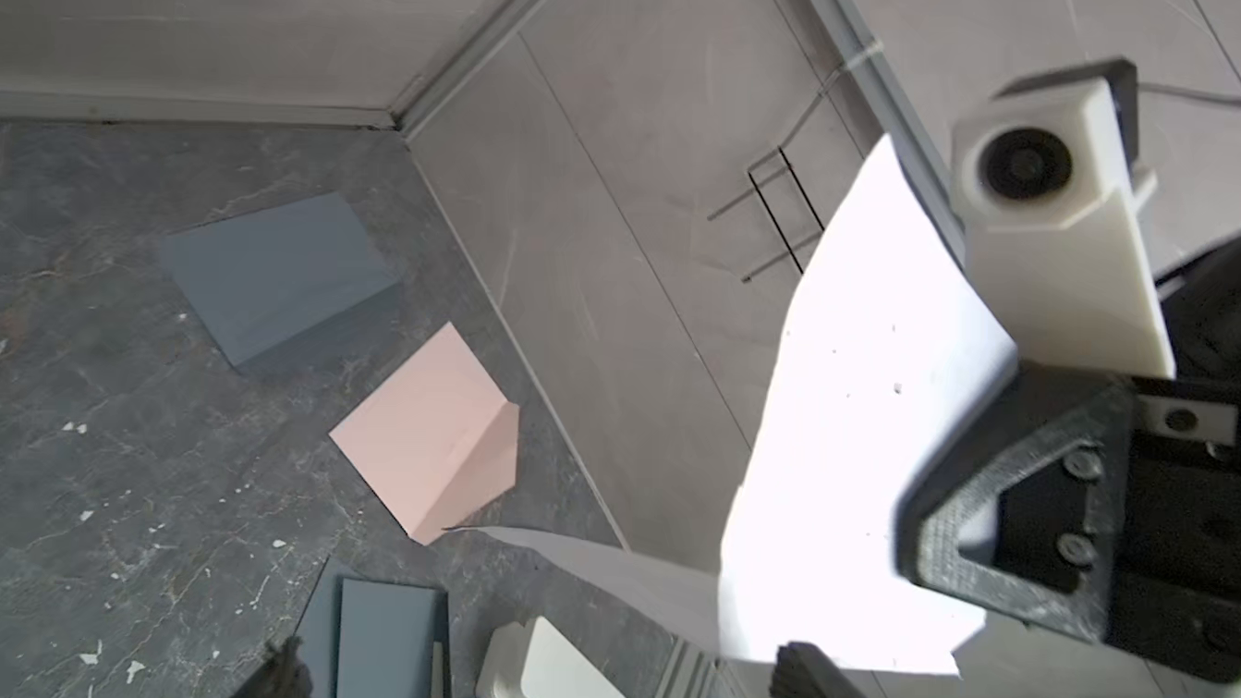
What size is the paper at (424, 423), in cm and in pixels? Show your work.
Actual size ≈ 14.9 cm
Edges: (389, 378), (487, 502)
Apparent size = √((487 - 389)² + (502 - 378)²) = 158 px
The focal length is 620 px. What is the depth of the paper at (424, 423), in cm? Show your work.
Depth = focal length × actual size / apparent size = 620 × 14.9 / 158 = 58.5 cm
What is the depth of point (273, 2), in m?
0.541
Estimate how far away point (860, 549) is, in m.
0.123
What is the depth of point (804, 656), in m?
0.089
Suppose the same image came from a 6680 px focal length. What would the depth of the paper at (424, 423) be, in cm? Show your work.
Depth = focal length × actual size / apparent size = 6680 × 14.9 / 158 = 629.9 cm
